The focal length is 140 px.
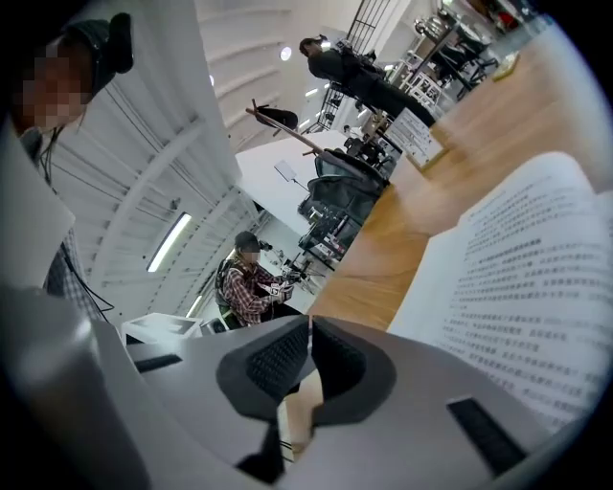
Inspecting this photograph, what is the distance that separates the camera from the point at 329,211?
1508 millimetres

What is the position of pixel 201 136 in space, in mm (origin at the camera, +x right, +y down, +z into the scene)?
(-1514, -1535, 1451)

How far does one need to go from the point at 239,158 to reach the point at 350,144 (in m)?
2.782

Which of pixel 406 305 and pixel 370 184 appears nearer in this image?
pixel 406 305

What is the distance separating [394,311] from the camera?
0.157 m

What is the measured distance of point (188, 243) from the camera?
8.853 feet

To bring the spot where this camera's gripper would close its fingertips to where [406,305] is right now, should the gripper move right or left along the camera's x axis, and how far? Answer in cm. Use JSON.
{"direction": "right", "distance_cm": 12.3}

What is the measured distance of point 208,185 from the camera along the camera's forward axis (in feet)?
7.619

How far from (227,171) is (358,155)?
2.952 metres

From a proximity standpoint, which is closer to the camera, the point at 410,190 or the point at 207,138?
the point at 410,190

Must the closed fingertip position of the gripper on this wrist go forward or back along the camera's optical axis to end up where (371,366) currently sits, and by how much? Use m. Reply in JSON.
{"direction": "back", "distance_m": 0.062}

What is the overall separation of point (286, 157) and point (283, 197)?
1290mm

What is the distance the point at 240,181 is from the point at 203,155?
1181mm

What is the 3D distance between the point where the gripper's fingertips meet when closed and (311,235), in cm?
134.0

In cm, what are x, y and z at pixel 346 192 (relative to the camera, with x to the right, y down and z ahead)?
(19.8, -28.3, 73.7)

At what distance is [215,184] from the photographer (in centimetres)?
247.5

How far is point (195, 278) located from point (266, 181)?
3.624 metres

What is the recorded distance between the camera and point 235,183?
2877mm

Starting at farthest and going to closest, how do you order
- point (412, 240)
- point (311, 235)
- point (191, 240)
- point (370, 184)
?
point (191, 240) → point (311, 235) → point (370, 184) → point (412, 240)

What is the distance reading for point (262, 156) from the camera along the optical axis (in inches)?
131.90

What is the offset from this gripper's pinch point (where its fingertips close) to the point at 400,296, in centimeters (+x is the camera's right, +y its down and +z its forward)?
(12.5, 1.3, 5.7)

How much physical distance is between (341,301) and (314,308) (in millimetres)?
123

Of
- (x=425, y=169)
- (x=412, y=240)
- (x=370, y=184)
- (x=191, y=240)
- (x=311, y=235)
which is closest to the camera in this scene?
(x=412, y=240)

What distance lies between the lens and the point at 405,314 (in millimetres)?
139

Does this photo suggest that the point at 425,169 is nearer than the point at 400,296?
No

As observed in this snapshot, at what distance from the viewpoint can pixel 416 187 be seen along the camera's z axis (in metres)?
0.294

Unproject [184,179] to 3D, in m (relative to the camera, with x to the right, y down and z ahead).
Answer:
(-1.963, -1.038, 1.725)
